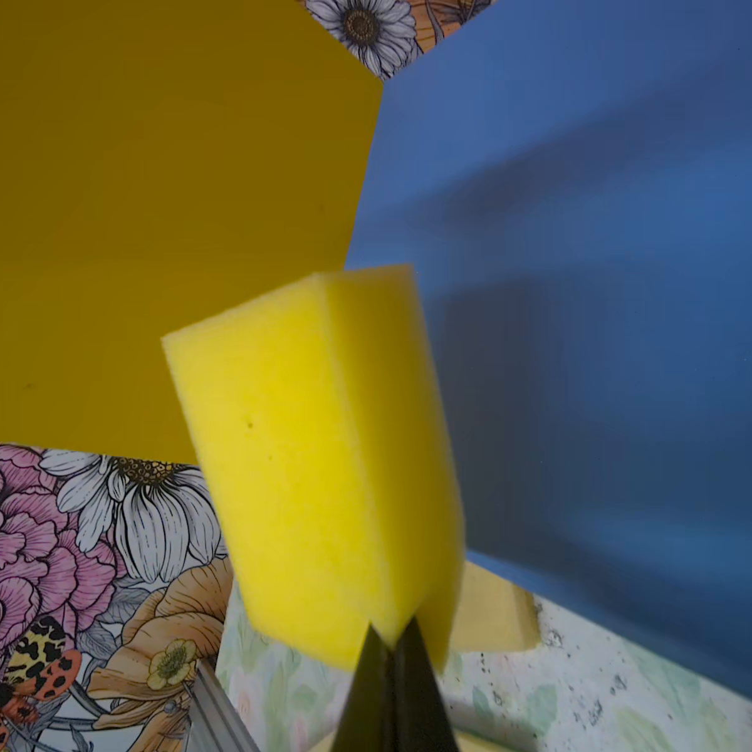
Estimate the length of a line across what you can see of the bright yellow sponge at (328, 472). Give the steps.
Actual span ≈ 6.0 cm
Edges: (282, 288), (367, 625)
Span in pixels = √((367 - 282)² + (625 - 288)²) = 348 px
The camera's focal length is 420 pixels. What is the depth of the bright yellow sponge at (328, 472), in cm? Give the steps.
Distance = focal length · actual span / span in pixels = 420 · 6.0 / 348 = 7.2 cm
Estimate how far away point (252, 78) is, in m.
0.183
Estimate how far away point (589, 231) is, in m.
0.120
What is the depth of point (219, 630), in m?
0.606
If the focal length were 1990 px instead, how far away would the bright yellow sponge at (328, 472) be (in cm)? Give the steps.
Distance = focal length · actual span / span in pixels = 1990 · 6.0 / 348 = 34.3 cm
